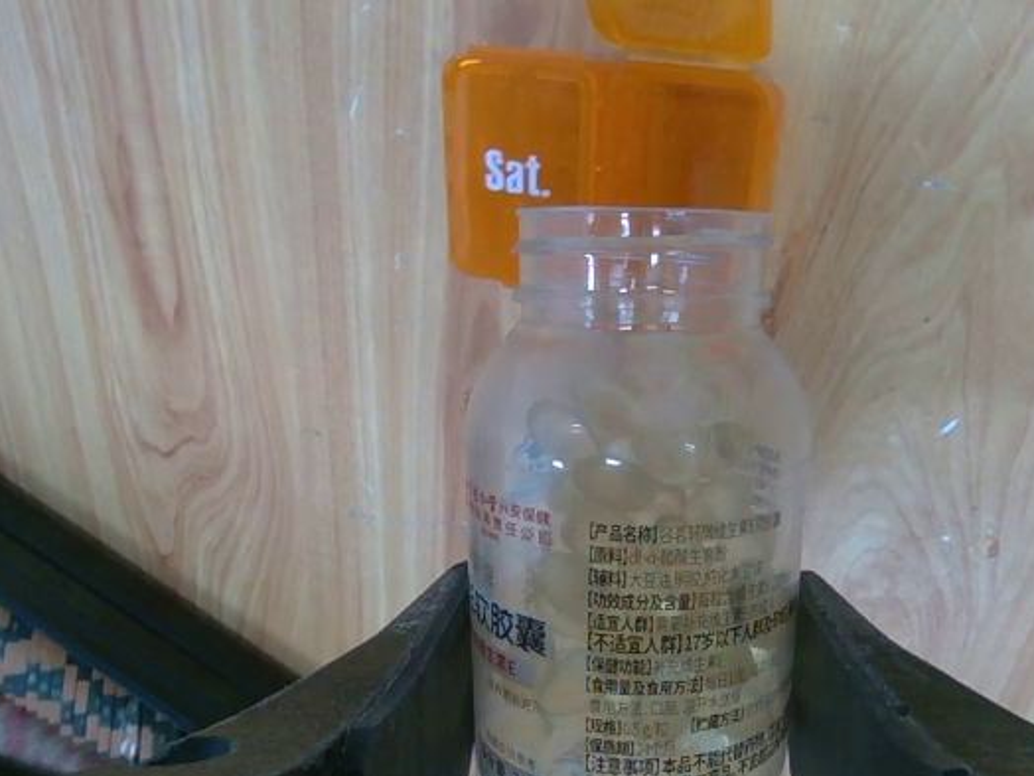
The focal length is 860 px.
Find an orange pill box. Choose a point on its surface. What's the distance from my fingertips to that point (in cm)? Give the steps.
Where the fingertips would meet: at (638, 582), depth ≈ 14.9 cm
Orange pill box: at (614, 149), depth ≈ 14.3 cm
Ahead = object depth − fingertip depth = 14.3 − 14.9 = -0.6 cm
Right of the fingertips ≈ -0.4 cm
Down from the fingertips ≈ -7.3 cm
Total distance = √(ahead² + right² + down²) = √((-0.6)² + (-0.4)² + (-7.3)²) = 7.3 cm
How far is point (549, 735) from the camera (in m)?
0.114
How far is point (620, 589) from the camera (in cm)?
10.7
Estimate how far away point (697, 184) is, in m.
0.142
